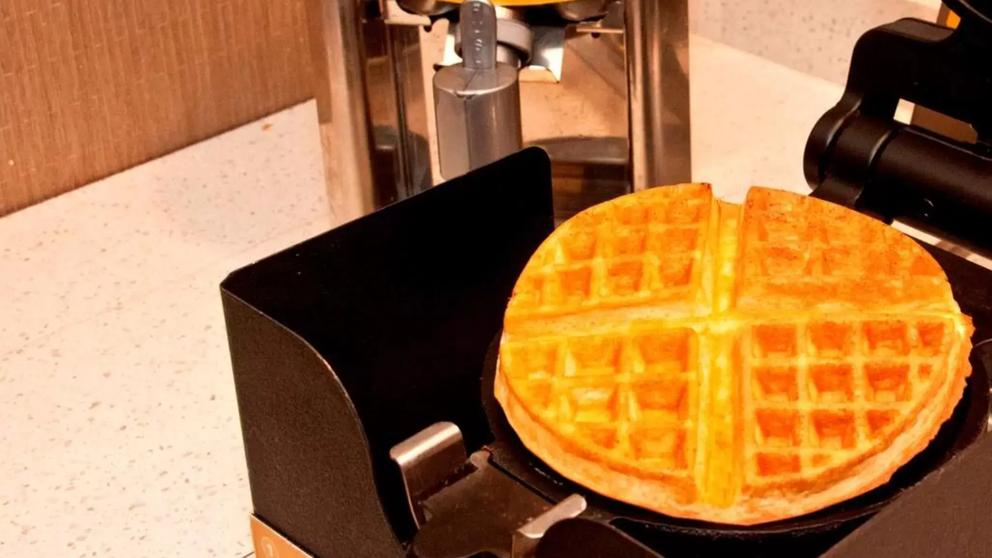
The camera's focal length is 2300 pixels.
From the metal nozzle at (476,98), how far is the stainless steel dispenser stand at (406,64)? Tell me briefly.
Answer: About 6.9 inches, straight-line.
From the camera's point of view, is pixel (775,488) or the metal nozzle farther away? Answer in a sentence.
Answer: The metal nozzle is further away.
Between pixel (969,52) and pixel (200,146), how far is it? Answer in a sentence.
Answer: It's about 23.4 inches.
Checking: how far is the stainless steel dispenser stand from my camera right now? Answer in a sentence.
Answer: The camera is 50.2 inches from the stainless steel dispenser stand.
